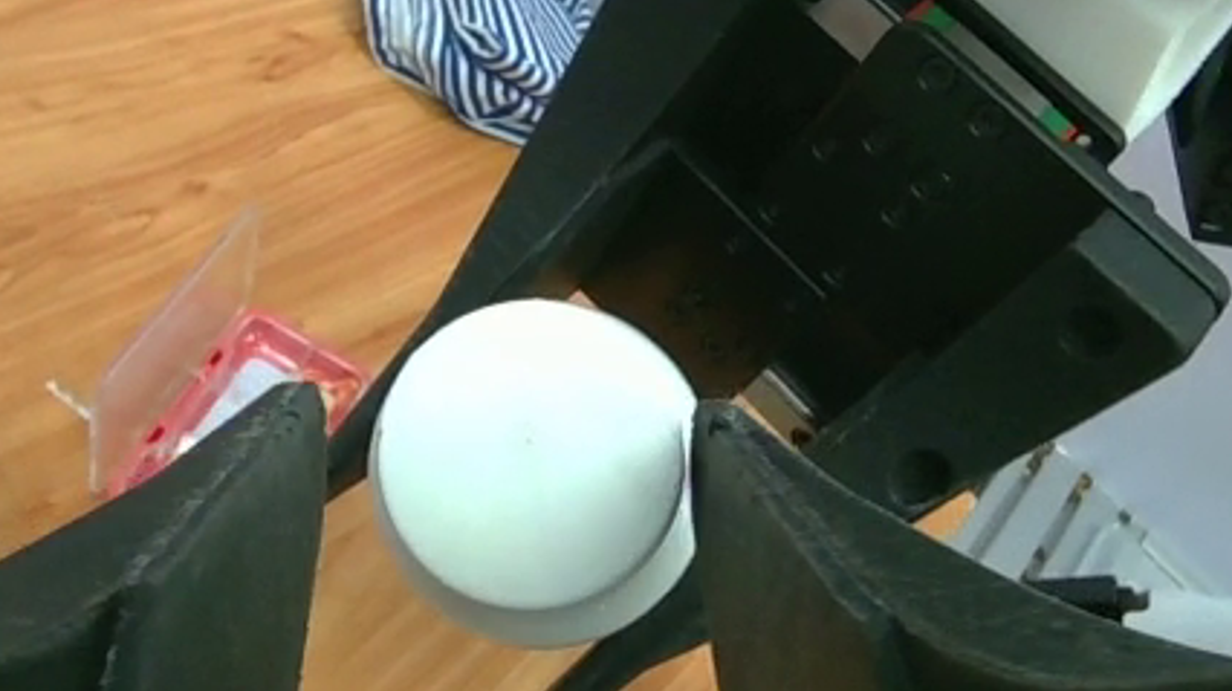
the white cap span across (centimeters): 3.9
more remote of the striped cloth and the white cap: striped cloth
